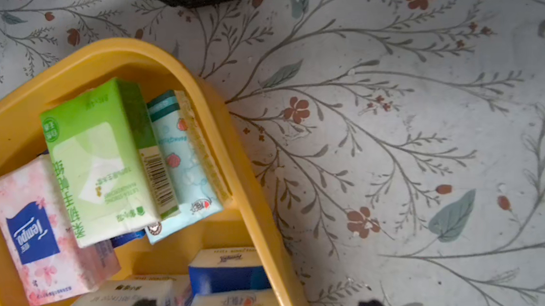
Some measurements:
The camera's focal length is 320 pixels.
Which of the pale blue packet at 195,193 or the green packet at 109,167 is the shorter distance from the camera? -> the green packet
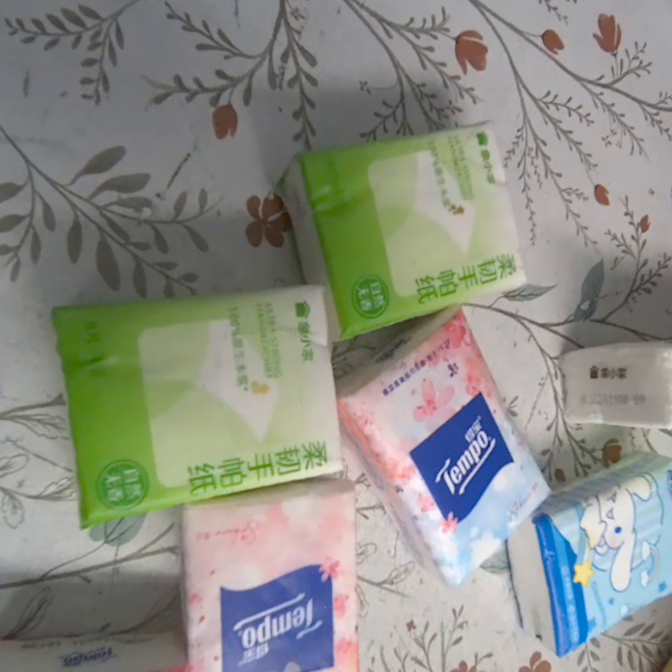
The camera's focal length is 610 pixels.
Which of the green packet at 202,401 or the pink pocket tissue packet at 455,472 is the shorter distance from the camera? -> the green packet
